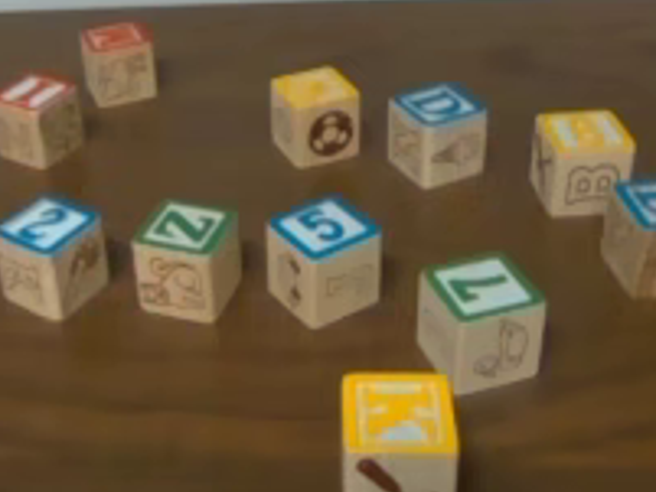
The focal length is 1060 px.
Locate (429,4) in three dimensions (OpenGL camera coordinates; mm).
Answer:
(55, 135, -598)

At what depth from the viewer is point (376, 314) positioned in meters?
0.381

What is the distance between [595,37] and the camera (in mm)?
558

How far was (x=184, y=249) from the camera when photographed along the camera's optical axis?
1.189ft

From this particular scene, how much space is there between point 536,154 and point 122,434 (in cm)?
20.1

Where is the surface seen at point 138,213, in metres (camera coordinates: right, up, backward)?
(-0.079, 0.014, -0.434)

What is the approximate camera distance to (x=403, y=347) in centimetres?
36.6

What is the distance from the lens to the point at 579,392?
13.78 inches

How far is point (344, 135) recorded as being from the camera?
0.461 meters

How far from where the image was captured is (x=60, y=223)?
0.369m

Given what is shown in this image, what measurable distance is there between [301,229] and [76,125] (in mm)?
153

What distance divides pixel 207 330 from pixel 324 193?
0.096 meters

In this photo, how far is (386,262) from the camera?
0.406 m

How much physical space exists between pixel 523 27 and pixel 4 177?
28.4 cm

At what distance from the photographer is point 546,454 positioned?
0.329 meters

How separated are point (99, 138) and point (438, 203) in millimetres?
160

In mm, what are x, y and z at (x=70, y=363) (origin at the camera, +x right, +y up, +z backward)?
(-89, -40, -359)

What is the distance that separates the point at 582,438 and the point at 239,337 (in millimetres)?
115
